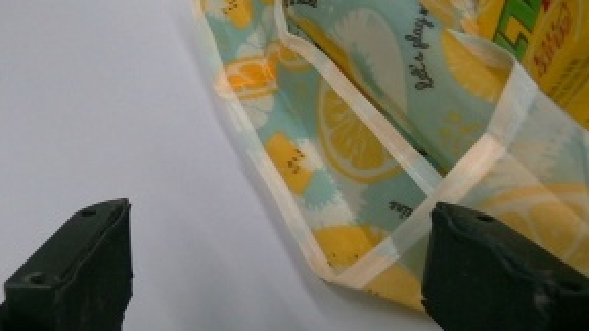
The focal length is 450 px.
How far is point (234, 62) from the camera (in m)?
0.203
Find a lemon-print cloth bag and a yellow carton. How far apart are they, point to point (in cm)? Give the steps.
Lemon-print cloth bag: at (395, 119), depth ≈ 14.8 cm
Yellow carton: at (571, 3), depth ≈ 14.3 cm
Gap across the image ≈ 6.7 cm
Depth gap = 14.8 − 14.3 = 0.5 cm
Straight-line distance = √(gap across the image² + depth gap²) = √(6.7² + 0.5²) = 6.7 cm
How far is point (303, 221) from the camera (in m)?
0.156
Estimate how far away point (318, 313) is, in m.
0.145
